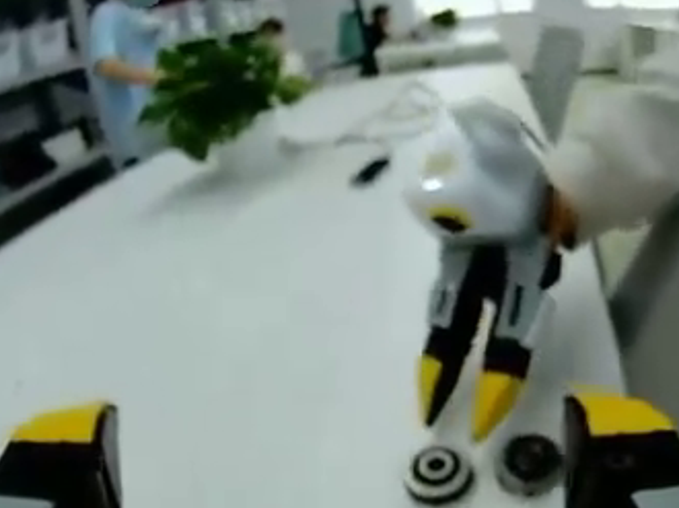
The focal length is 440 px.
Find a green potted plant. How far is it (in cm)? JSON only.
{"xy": [221, 87], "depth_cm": 80.5}
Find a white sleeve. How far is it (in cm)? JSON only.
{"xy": [655, 130], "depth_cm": 26.2}
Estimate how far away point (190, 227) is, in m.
0.718
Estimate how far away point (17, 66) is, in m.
1.729
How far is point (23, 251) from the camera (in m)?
0.801
